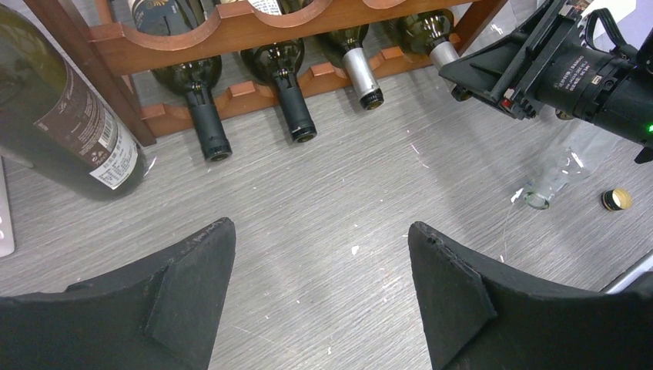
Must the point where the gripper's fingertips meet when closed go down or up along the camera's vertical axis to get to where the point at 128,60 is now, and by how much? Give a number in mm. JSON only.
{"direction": "up", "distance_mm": 113}

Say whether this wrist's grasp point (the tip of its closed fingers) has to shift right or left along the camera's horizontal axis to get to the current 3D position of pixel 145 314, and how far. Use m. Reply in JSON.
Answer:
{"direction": "left", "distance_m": 0.040}

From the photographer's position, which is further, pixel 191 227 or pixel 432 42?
pixel 432 42

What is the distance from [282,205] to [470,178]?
0.243 meters

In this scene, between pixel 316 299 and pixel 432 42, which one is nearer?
pixel 316 299

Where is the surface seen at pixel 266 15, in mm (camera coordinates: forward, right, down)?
(271, -49, -141)

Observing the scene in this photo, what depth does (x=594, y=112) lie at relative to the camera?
11.41 inches

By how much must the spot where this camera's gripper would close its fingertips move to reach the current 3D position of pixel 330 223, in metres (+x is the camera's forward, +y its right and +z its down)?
(0.228, 0.007, 0.023)

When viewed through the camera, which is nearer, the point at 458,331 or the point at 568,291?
the point at 568,291

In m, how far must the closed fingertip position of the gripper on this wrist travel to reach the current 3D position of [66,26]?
0.201

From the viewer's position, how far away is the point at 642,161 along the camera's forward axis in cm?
28.3

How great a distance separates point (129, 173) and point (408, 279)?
12.22 inches

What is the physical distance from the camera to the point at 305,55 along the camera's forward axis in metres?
0.416

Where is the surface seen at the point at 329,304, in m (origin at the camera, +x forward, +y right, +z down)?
(0.352, 0.004, 0.124)

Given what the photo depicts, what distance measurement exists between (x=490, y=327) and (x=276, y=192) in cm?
31.7

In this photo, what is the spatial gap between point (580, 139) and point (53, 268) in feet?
2.000

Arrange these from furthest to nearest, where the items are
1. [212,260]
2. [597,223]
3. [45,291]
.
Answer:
[597,223] → [45,291] → [212,260]

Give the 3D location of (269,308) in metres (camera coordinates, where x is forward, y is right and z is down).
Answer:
(0.340, -0.058, 0.124)

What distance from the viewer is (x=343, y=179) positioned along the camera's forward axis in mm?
396

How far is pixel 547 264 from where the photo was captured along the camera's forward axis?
0.413 meters

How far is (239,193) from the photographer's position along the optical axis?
36.9 cm

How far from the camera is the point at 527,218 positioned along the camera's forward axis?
0.426 m

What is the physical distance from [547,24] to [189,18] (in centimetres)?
34.5

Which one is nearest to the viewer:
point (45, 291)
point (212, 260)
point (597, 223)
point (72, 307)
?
point (72, 307)

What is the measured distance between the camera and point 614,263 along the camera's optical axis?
43.0cm

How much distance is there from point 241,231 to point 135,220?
0.352 ft

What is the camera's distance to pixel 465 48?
44.5 centimetres
